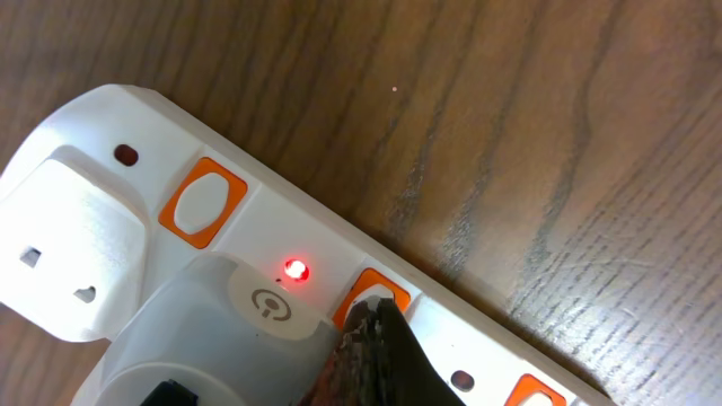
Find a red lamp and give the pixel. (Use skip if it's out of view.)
(296, 270)

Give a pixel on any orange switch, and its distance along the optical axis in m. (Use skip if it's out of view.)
(363, 289), 0.102 m

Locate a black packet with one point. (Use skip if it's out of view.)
skip

